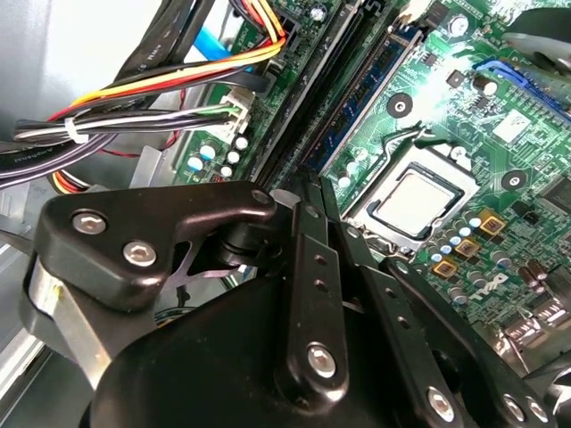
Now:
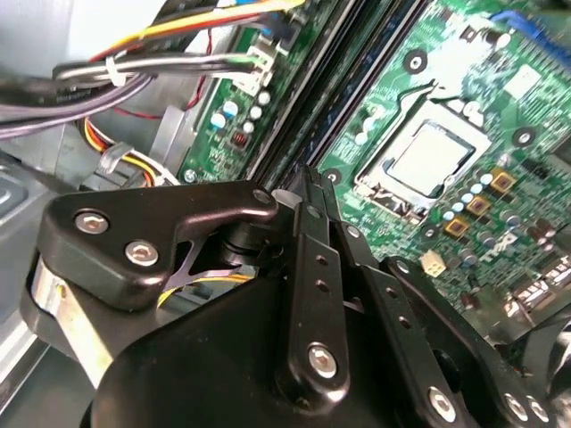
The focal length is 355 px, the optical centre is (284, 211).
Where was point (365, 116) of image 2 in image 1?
[348, 159]
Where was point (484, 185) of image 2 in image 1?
[472, 228]
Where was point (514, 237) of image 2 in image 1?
[505, 277]
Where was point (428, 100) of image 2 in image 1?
[414, 143]
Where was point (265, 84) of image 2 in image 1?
[241, 131]
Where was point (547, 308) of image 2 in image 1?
[540, 348]
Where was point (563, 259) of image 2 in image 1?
[556, 299]
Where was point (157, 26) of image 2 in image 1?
[118, 87]
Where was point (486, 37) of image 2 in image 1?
[473, 82]
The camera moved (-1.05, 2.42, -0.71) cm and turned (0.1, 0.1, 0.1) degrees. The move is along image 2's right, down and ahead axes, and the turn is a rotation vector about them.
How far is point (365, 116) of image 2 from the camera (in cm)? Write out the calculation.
Match in image 1: (348, 159)
Lens distortion: small
Corrected for the turn = (348, 159) rotated by (-0.1, -0.1, -0.1) degrees = (347, 160)
Shift in y = 160 − 116 = 44 px
Pixels from centre = 160 − 211 = -51 px
Depth = (focal length × move down − pixels from centre × move ahead) / shift = (355 × 2.42 − (-51) × (-0.71)) / 44 = (859.1 − 36.21) / 44 = 822.89 / 44 = 18.7 cm
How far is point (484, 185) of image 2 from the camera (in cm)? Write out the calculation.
Match in image 1: (472, 228)
Lens distortion: small
Corrected for the turn = (472, 228) rotated by (-0.1, -0.1, -0.1) degrees = (471, 228)
Shift in y = 228 − 185 = 43 px
Pixels from centre = 228 − 211 = 17 px
Depth = (focal length × move down − pixels from centre × move ahead) / shift = (355 × 2.42 − 17 × (-0.71)) / 43 = (859.1 − (-12.07)) / 43 = 871.17 / 43 = 20.3 cm
